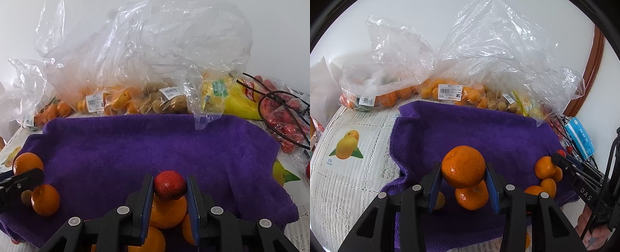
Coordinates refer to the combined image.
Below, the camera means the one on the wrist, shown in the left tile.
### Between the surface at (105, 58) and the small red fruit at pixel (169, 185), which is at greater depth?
the surface at (105, 58)

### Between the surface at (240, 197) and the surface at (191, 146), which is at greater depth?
the surface at (191, 146)

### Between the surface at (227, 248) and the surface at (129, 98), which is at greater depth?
the surface at (129, 98)

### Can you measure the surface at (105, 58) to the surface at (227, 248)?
27.2 centimeters

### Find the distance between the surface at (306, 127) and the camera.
17.2 centimeters

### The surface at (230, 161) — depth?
17.7 centimeters

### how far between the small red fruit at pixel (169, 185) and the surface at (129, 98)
22.7 centimeters

